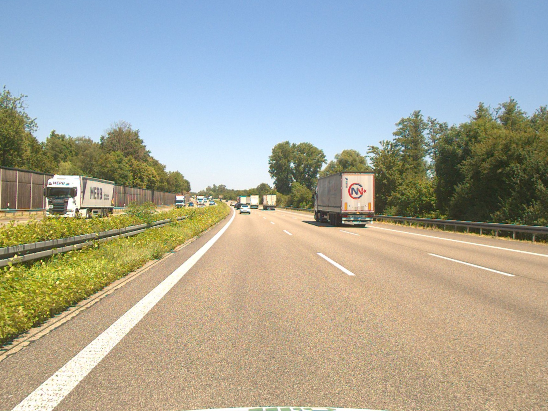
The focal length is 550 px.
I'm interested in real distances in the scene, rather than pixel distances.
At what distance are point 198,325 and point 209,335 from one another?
490 millimetres

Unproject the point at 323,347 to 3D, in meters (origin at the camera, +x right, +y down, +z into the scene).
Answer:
(0.55, 1.48, 6.08)

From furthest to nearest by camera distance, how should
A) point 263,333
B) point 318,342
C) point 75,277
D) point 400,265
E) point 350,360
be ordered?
point 400,265 > point 75,277 > point 263,333 > point 318,342 > point 350,360

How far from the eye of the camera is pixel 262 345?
615 centimetres

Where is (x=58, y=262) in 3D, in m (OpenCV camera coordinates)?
(-4.40, 1.12, 11.24)

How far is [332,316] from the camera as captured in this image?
7.76 metres

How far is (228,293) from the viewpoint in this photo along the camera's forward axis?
9862 mm

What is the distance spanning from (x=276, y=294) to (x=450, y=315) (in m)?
3.12

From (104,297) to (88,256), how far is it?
381 cm

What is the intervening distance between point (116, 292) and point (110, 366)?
4720 mm

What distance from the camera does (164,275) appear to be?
1237cm

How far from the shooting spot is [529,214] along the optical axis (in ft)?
106

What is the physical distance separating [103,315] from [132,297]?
163cm

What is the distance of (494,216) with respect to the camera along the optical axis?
113ft

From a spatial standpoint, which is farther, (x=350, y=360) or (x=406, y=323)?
(x=406, y=323)

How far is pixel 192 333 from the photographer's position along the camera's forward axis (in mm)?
6760

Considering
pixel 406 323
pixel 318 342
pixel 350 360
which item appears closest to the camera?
pixel 350 360

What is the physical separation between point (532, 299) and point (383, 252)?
928 centimetres

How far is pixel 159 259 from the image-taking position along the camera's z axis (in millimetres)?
16176

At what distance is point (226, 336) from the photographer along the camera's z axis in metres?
6.62

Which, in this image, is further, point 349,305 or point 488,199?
point 488,199

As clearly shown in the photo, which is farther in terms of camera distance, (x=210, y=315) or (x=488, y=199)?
(x=488, y=199)

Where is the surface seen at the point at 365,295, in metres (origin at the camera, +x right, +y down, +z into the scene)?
(1.61, 1.50, 9.72)
